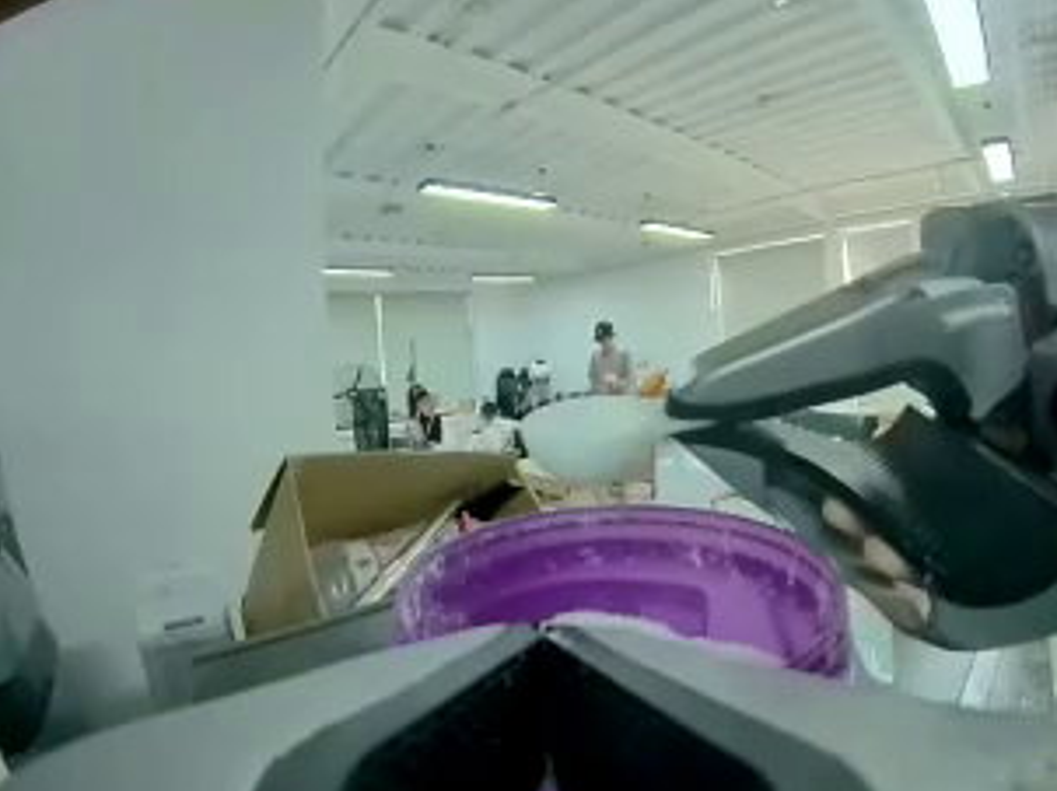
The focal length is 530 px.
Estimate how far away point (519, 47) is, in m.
2.325
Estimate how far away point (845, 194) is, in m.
4.347
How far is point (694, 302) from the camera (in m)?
4.796
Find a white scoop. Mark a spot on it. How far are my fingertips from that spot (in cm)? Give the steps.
Where the fingertips would meet: at (569, 607), depth ≈ 11.0 cm
White scoop: at (593, 439), depth ≈ 17.1 cm
Ahead = object depth - fingertip depth = 17.1 - 11.0 = 6.1 cm
Right of the fingertips ≈ 1.2 cm
Down from the fingertips ≈ -2.9 cm
Total distance = √(ahead² + right² + down²) = √(6.1² + 1.2² + (-2.9)²) = 6.9 cm
